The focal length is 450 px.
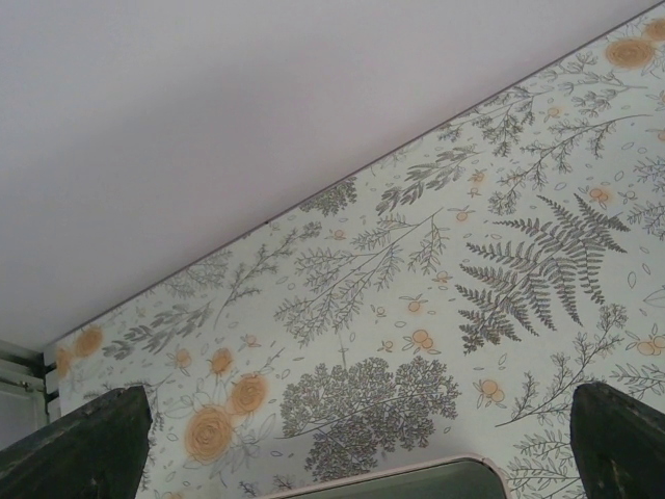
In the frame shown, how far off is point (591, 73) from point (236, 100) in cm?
32.3

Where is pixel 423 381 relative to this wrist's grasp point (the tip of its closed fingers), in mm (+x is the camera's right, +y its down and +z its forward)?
(60, 59, 223)

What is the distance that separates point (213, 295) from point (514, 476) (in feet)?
0.90

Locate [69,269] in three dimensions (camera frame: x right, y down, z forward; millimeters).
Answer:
(-226, 17, 392)

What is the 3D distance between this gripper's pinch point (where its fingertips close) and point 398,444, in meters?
0.23

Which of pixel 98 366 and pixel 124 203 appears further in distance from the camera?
pixel 98 366

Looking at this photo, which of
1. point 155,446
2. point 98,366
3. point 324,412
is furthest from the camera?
point 98,366

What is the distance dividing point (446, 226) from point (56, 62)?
0.960 feet

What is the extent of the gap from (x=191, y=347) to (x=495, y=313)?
0.816 ft

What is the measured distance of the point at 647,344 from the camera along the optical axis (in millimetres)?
287

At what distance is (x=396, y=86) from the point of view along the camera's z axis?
0.38 m

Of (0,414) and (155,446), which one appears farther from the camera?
(0,414)

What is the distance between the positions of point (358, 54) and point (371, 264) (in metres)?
0.17

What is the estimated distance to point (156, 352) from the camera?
393mm

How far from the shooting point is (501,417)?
29.2 cm

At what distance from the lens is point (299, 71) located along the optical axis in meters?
0.34

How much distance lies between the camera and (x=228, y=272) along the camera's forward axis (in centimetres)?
41.2

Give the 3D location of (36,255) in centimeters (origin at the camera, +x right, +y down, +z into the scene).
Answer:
(-23.9, 0.5, 37.0)

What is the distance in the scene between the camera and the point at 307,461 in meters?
0.32

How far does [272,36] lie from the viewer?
12.05 inches

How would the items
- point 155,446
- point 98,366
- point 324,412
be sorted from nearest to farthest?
point 324,412
point 155,446
point 98,366

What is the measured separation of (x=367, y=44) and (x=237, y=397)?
11.40 inches

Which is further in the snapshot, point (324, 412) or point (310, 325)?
point (310, 325)

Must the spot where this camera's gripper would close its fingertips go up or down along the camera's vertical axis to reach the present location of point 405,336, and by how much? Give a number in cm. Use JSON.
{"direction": "down", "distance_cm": 3.1}

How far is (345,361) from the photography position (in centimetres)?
34.2

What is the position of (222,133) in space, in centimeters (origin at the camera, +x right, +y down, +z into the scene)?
(-8.5, -9.0, 35.3)

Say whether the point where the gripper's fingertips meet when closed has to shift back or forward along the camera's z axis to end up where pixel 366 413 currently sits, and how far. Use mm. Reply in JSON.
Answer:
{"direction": "forward", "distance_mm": 224}
